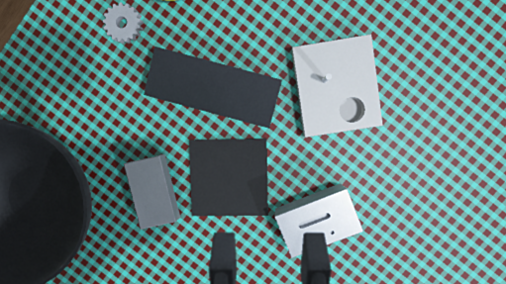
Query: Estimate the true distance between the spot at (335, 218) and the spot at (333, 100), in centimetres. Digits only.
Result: 11.2
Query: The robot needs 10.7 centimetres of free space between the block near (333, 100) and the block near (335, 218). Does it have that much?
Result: No
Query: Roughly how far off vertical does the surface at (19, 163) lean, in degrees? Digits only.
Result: 76
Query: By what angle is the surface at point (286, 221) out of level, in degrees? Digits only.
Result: 0
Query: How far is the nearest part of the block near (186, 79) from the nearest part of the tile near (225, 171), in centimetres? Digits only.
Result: 1.1
